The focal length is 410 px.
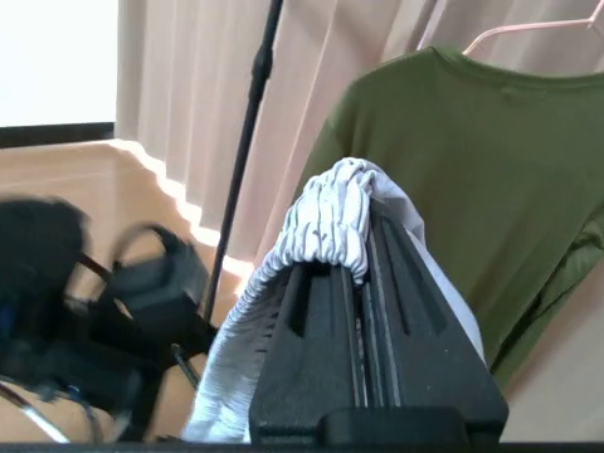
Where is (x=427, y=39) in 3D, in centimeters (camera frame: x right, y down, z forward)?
(21.9, -32.6, 69.8)

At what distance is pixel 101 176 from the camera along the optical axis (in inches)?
66.31

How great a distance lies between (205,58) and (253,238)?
0.52 metres

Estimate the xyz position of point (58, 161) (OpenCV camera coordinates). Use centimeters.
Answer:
(-101.2, -27.0, 173.0)

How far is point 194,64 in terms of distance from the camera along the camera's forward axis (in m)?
1.16

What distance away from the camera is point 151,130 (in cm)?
146.2

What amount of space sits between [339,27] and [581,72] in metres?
0.41

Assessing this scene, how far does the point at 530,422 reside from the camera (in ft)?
2.59

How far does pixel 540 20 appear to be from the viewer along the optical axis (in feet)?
1.93

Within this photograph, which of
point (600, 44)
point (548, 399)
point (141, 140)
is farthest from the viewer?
point (141, 140)

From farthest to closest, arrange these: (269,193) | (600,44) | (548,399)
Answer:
(269,193) → (548,399) → (600,44)

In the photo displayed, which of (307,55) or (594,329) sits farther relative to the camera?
(307,55)

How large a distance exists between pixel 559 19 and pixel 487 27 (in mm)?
101

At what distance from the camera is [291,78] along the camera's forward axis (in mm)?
934

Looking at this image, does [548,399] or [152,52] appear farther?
[152,52]

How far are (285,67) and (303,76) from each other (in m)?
0.06

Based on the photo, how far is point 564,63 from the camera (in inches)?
22.82

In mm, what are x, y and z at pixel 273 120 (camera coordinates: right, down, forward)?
(-69, -262, 1012)

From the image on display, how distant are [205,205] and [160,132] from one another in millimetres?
312

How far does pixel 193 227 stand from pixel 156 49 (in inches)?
23.40

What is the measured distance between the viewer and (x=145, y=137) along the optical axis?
4.980 feet

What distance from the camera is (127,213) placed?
154.4 centimetres
